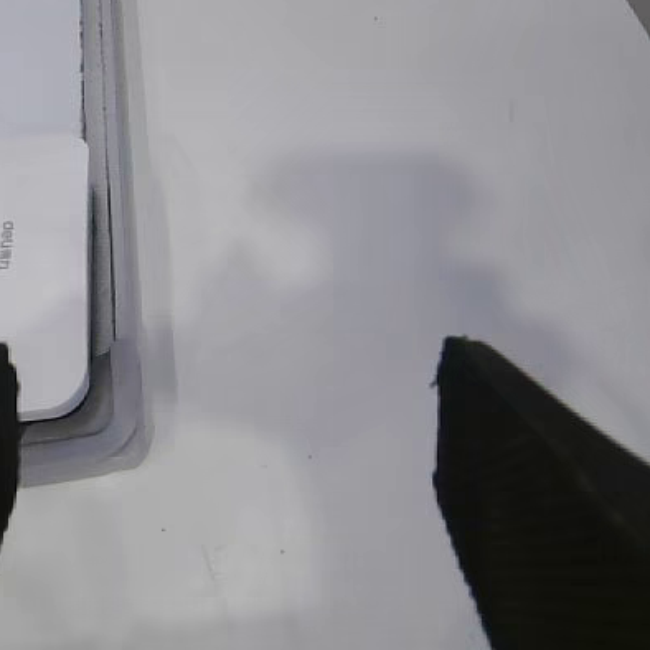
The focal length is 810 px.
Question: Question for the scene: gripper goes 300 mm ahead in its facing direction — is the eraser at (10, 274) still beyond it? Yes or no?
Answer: No.

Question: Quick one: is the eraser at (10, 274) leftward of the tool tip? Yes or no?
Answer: Yes.

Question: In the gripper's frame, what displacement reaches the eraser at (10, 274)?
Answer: 74 mm left / 64 mm down / 161 mm forward.

